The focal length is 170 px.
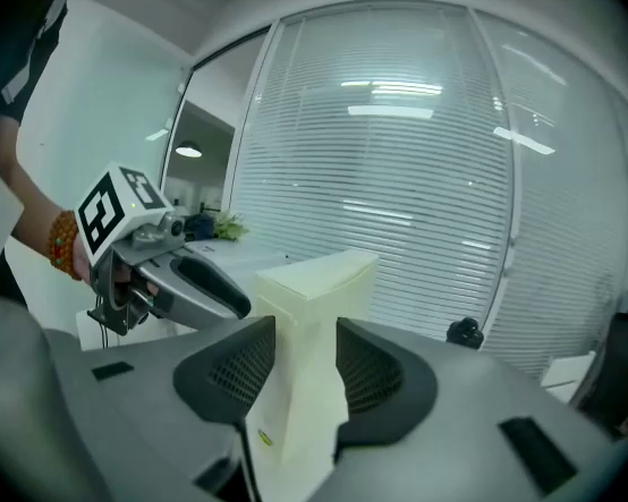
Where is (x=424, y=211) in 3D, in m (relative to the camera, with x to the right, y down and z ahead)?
(0.346, -0.119, 0.473)

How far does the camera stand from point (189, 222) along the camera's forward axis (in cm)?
40.2

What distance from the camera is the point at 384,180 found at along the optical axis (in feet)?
1.655

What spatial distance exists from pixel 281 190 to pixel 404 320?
2.110 ft

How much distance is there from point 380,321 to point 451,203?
44.8 centimetres

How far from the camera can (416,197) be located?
18.78 inches

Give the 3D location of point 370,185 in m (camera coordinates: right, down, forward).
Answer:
(0.186, -0.214, 0.523)

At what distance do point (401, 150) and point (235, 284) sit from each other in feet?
1.970

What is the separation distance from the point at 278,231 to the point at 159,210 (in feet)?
1.696

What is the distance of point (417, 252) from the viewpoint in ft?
1.625

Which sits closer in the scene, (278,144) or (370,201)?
(370,201)

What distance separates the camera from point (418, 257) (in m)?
0.494

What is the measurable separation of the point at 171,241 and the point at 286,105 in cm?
75.6

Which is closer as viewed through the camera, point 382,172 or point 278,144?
point 382,172

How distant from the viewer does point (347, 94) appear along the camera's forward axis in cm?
49.9

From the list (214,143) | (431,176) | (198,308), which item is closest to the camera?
(198,308)

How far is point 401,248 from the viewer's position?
51.2cm

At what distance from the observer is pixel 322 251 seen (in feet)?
1.972

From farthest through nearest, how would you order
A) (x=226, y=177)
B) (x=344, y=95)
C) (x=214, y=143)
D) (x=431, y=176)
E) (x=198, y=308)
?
(x=214, y=143)
(x=226, y=177)
(x=344, y=95)
(x=431, y=176)
(x=198, y=308)

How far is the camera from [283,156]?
61.4 cm

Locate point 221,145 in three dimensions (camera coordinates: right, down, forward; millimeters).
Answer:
(-1343, -1514, 2014)

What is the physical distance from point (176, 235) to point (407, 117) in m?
0.707

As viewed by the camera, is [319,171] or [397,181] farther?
[319,171]
